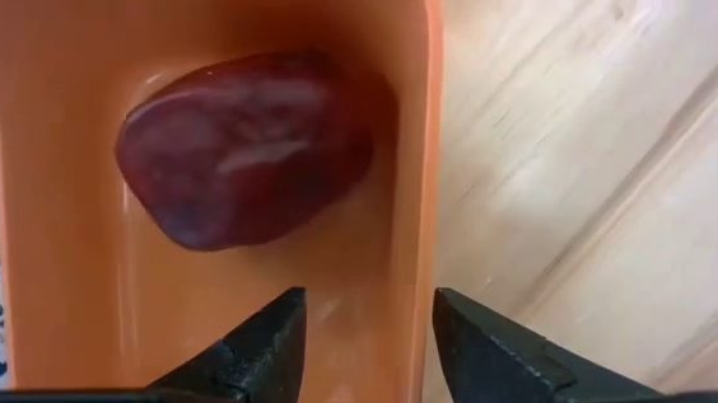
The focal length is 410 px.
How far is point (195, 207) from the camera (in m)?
0.13
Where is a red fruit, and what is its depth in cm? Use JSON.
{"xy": [247, 145], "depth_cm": 12.1}
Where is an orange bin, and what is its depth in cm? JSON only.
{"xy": [63, 51], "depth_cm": 14.5}
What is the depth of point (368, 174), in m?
0.16
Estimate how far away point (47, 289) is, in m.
0.15
